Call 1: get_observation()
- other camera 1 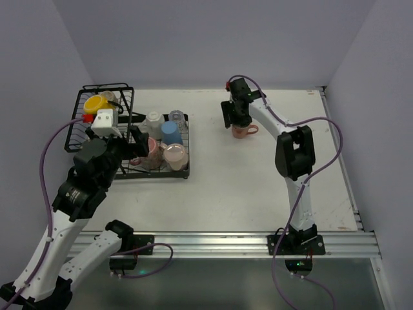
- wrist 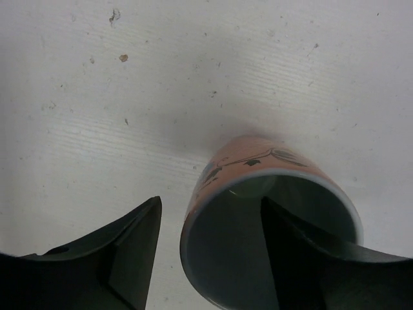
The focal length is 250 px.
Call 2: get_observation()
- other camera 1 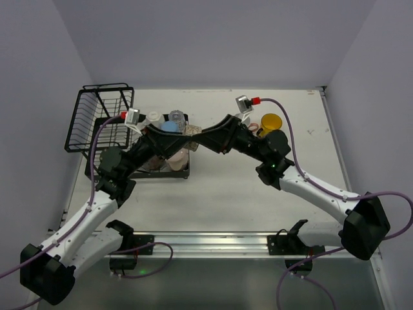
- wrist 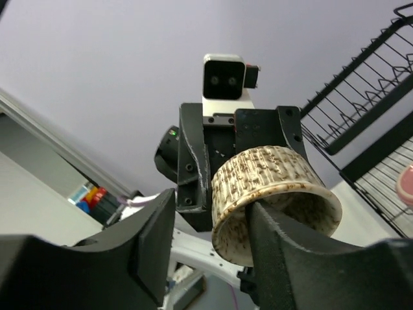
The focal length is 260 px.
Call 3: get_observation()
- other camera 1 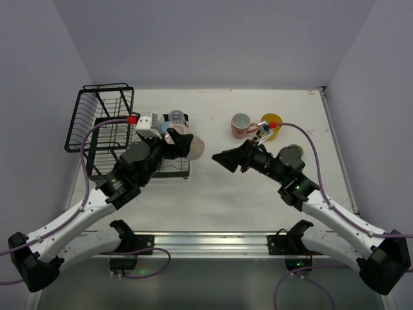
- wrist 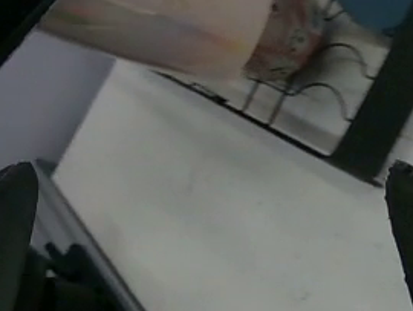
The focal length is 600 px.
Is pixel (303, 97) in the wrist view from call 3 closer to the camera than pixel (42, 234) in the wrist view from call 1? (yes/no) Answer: no
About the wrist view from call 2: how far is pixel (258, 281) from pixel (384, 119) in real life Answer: 691 mm
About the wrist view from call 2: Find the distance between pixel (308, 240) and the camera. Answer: 77 mm
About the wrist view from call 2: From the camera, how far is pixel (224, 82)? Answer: 261 mm
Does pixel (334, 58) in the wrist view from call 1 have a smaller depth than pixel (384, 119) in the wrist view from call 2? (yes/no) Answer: yes
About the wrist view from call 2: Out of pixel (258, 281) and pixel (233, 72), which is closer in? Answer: pixel (258, 281)
